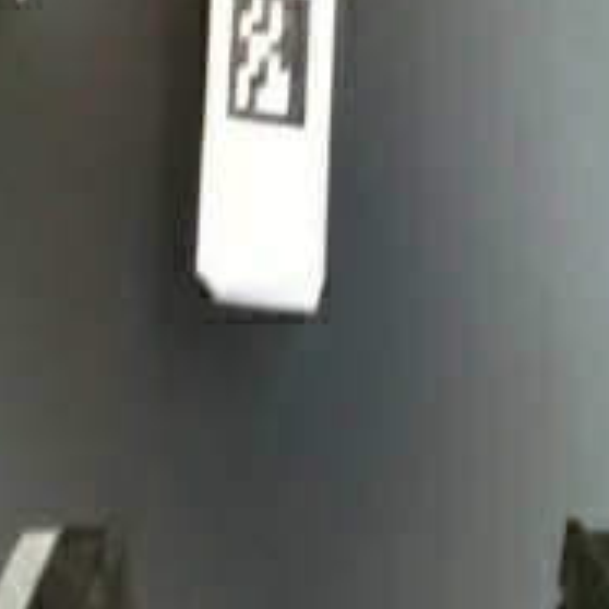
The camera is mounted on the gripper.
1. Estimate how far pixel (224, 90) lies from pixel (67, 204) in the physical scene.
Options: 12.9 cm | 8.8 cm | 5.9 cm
5.9 cm
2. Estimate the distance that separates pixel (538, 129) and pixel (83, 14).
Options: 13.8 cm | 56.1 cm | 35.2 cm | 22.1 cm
13.8 cm
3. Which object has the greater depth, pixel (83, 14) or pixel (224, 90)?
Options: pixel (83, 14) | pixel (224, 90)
pixel (83, 14)
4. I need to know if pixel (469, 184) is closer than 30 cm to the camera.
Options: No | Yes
Yes
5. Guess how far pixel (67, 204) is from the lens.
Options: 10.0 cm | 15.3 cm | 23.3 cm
15.3 cm
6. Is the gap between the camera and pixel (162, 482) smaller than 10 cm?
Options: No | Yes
No
